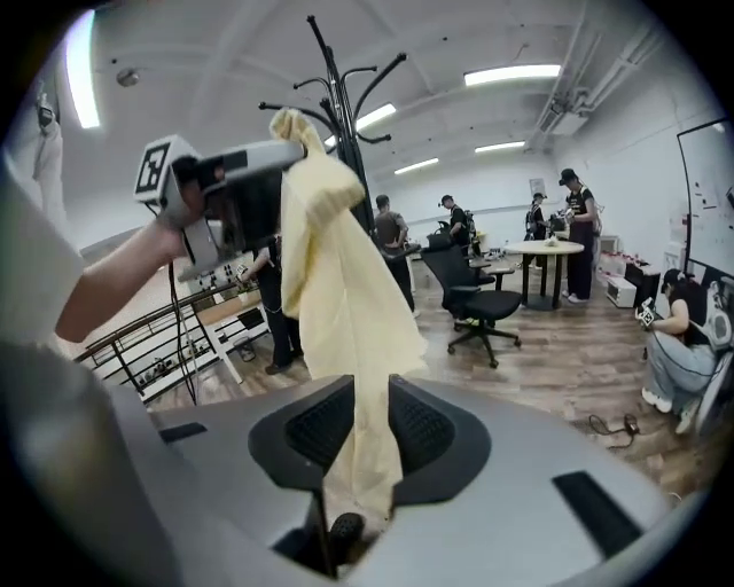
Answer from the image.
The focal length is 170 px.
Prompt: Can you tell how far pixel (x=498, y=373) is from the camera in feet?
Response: I'd estimate 3.5ft.

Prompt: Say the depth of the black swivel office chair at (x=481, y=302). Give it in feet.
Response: Estimated at 4.0ft.

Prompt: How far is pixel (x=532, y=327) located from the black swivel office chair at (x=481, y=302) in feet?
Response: I get 2.8ft.

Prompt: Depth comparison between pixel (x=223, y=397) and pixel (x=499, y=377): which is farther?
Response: Pixel (x=223, y=397), it's more distant.

